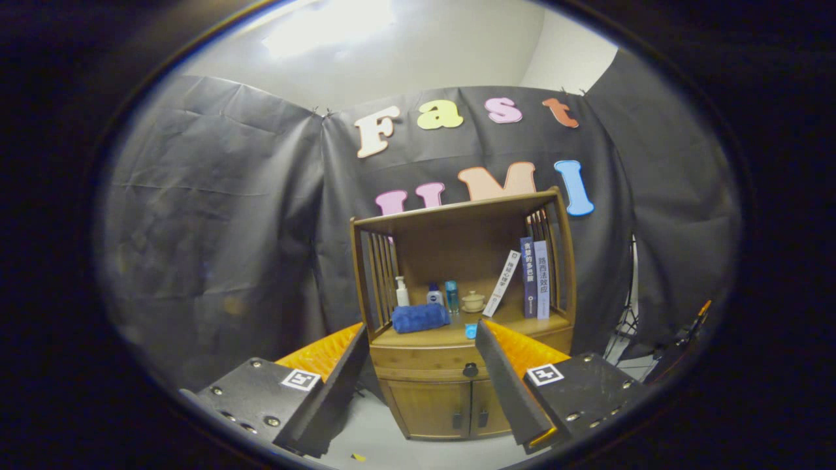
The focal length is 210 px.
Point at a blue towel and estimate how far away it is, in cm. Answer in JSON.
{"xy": [416, 317], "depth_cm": 61.1}
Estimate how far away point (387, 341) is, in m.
0.545
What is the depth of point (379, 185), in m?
0.988
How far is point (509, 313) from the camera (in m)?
0.652
